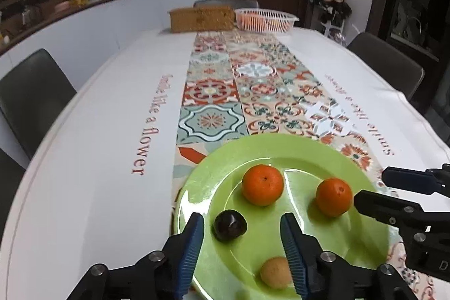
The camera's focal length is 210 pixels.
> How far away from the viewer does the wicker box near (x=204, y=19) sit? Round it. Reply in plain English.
The wicker box near (x=204, y=19) has a depth from the camera of 26 inches.
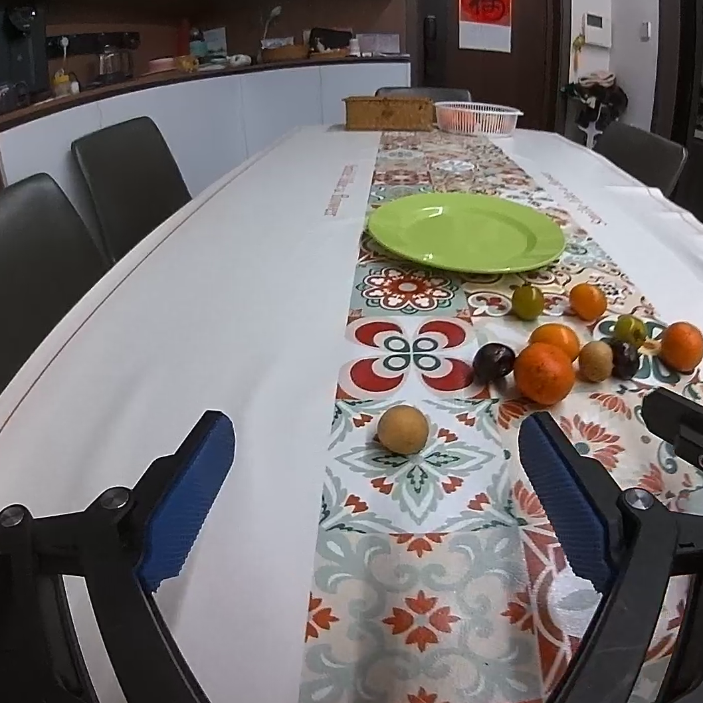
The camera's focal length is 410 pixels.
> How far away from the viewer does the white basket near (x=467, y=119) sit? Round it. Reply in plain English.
The white basket near (x=467, y=119) has a depth from the camera of 41 inches.
